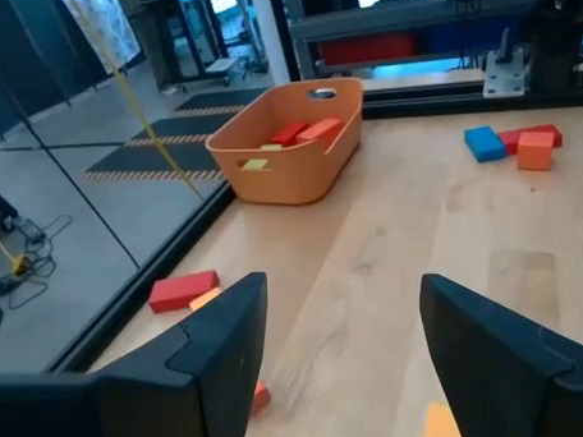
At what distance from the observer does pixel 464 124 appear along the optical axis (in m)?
0.532

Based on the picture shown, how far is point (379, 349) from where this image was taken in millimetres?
290

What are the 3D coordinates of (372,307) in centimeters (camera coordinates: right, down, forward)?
(6.4, 7.0, 32.4)

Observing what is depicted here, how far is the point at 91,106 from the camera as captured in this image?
4.704 m

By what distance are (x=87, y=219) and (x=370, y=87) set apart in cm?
225.9

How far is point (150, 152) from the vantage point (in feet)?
10.301

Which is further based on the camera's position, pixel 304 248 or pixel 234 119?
pixel 234 119

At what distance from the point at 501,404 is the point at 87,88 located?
555.4 cm

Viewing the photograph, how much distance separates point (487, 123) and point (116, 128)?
3874mm

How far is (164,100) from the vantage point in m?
4.113

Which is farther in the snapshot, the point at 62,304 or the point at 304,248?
the point at 62,304

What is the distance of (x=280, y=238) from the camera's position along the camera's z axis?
16.97 inches

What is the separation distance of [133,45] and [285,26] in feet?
9.007

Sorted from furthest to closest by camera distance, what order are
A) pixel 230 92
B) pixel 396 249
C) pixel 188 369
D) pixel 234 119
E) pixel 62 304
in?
pixel 230 92 > pixel 62 304 > pixel 234 119 > pixel 396 249 > pixel 188 369

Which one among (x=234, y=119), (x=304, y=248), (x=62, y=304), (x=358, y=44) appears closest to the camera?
(x=304, y=248)

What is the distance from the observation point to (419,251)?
1.190ft

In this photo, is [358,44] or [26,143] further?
[26,143]

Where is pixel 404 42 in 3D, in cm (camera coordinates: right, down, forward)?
(57.4, -88.8, 207.8)

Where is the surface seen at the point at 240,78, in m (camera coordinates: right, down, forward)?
(-0.497, -1.390, 4.160)

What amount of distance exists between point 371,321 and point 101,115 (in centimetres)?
464.7

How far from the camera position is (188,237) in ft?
1.501

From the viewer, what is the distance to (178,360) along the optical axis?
0.063 meters

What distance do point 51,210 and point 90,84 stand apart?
2.678 metres
